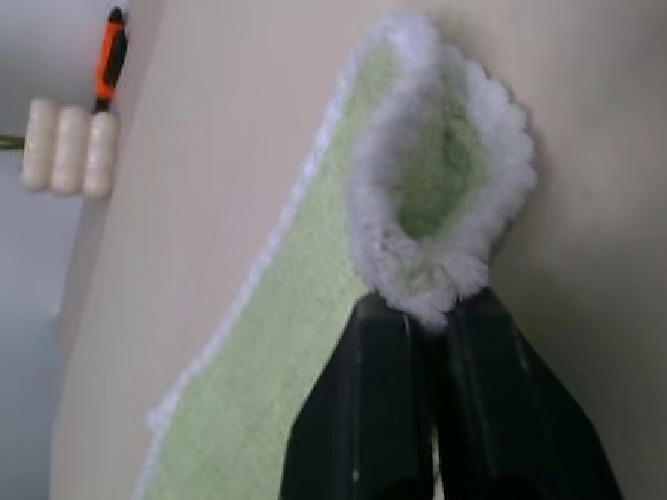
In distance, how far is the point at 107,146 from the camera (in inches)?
23.57

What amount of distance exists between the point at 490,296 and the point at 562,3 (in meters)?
0.055

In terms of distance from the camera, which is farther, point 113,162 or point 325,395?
point 113,162

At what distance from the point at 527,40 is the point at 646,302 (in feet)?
0.168

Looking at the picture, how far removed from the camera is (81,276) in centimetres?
73.0

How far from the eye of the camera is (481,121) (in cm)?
10.4

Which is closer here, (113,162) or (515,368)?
(515,368)

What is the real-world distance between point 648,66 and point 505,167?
26mm

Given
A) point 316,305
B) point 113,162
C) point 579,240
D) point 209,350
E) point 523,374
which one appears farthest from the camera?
point 113,162

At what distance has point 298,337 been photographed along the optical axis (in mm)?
156

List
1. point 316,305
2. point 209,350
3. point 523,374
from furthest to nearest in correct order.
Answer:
point 209,350, point 316,305, point 523,374

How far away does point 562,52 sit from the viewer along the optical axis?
0.096 metres

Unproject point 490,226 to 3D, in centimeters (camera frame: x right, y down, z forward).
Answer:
(2.5, -0.4, 9.5)

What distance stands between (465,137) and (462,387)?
56mm

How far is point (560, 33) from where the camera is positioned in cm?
9.6

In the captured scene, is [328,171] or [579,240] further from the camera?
[328,171]

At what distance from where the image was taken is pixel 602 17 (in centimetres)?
9.1

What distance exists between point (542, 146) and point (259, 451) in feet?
0.391

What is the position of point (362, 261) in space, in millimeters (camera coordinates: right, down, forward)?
(4, 2, 87)

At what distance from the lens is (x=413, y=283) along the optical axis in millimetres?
78

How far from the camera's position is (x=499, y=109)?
10.1 cm

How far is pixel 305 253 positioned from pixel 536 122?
7.7cm

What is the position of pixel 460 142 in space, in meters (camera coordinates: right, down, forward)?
(0.023, -0.020, 0.108)
